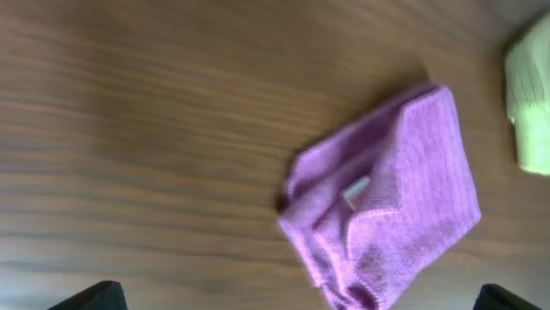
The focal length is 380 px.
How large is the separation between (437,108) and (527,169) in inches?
6.62

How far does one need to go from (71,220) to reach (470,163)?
32.4 centimetres

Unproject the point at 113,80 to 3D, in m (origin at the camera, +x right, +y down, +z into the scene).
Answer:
(-0.086, -0.040, 0.208)

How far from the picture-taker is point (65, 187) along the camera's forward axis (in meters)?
0.199

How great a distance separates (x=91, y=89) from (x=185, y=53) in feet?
0.178

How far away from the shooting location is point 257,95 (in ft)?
0.808

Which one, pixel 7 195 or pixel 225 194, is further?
pixel 225 194

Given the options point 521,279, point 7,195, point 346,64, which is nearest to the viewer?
point 7,195

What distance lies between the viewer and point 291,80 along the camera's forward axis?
0.844 feet

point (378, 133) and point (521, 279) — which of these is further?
point (521, 279)

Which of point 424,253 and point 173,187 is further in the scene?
point 424,253

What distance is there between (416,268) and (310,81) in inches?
6.23

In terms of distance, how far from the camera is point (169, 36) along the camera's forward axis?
221 millimetres

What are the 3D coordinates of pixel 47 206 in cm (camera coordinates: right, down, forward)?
(-11.5, 2.6, 19.6)

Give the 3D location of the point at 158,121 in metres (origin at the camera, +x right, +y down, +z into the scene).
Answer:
(-0.066, -0.019, 0.219)

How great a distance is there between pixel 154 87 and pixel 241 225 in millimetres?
98

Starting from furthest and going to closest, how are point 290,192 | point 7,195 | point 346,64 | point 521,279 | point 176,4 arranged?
point 521,279, point 346,64, point 290,192, point 176,4, point 7,195

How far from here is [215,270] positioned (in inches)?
9.32

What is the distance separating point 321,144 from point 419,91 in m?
0.102

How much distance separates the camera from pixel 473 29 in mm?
341

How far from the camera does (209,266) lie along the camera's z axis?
23.5 cm

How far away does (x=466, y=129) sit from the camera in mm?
342

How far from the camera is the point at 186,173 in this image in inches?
8.93
